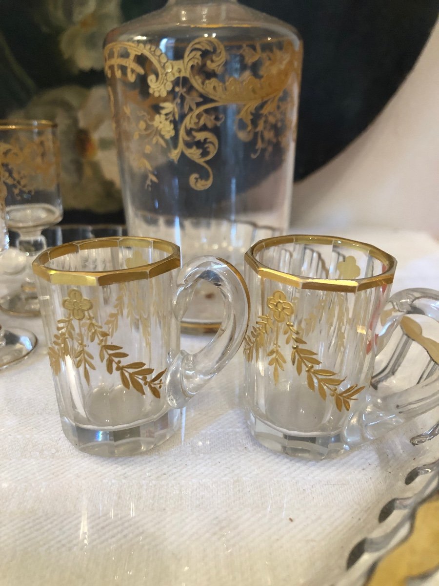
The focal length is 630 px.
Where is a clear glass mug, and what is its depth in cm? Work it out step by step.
Pixel: (129, 337)
Edge pixels: (111, 454), (145, 238)
Apparent size = √((145 - 111)² + (454 - 238)²) = 219 px
True size ≈ 5.9 cm
Depth = focal length × true size / apparent size = 630 × 5.9 / 219 = 17.0 cm
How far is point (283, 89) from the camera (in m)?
0.241
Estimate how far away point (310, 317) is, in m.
0.164
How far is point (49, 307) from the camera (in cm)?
16.3
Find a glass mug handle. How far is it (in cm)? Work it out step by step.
Pixel: (225, 336)
Edge pixels: (183, 406), (225, 261)
Apparent size = √((225 - 183)² + (406 - 261)²) = 151 px
True size ≈ 4.0 cm
Depth = focal length × true size / apparent size = 630 × 4.0 / 151 = 16.7 cm
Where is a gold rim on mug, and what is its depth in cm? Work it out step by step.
Pixel: (321, 282)
Edge pixels: (244, 257), (394, 271)
Apparent size = √((394 - 244)² + (271 - 257)²) = 151 px
True size ≈ 3.8 cm
Depth = focal length × true size / apparent size = 630 × 3.8 / 151 = 15.9 cm
